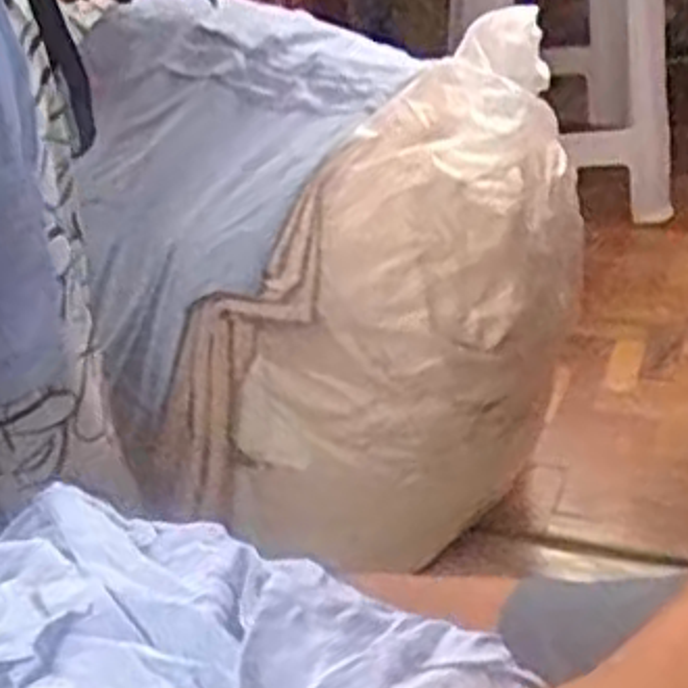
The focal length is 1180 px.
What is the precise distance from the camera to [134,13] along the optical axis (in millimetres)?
1267

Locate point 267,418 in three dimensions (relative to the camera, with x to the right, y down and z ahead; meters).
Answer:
(-0.074, 0.072, 1.148)

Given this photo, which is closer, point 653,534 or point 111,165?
point 111,165

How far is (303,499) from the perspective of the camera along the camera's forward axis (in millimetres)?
1179

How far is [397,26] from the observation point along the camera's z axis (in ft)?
7.440

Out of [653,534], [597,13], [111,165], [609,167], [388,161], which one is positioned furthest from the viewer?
[597,13]

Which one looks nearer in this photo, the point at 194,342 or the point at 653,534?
the point at 194,342

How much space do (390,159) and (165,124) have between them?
0.266 metres

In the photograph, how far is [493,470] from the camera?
1213 mm

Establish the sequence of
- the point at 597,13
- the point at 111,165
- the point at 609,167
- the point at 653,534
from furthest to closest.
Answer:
the point at 597,13, the point at 609,167, the point at 653,534, the point at 111,165

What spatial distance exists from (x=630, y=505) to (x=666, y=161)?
0.850m

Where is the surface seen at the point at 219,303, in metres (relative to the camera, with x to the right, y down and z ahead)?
(-0.114, -0.037, 1.093)

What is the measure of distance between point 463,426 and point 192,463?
10.37 inches

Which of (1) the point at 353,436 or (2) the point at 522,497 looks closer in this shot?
(1) the point at 353,436

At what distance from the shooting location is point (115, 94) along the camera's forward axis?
123.4 centimetres

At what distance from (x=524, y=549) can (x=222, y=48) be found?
2.154ft

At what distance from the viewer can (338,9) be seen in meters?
2.097

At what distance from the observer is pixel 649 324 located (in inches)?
67.50

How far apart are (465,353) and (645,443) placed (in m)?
0.555

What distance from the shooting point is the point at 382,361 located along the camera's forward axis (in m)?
1.091

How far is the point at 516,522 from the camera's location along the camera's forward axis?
54.26 inches

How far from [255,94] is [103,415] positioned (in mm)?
399

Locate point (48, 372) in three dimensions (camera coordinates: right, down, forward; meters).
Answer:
(-0.227, 0.022, 0.915)
